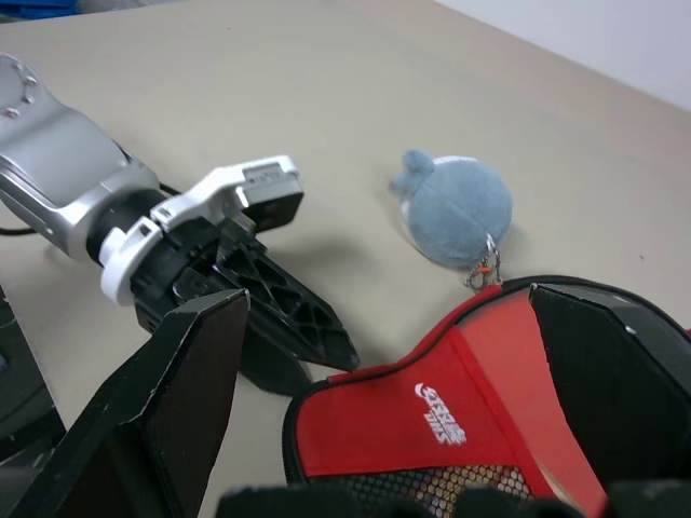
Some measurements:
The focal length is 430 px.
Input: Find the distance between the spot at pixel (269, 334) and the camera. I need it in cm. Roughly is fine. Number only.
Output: 17
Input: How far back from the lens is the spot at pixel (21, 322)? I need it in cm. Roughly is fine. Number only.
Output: 24
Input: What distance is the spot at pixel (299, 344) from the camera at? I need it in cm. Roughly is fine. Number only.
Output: 17
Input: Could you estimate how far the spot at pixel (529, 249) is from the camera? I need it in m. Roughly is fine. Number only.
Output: 0.32
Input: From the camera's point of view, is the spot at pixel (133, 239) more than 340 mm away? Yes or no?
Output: no
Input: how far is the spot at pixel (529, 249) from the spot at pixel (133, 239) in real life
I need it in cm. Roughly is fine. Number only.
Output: 27
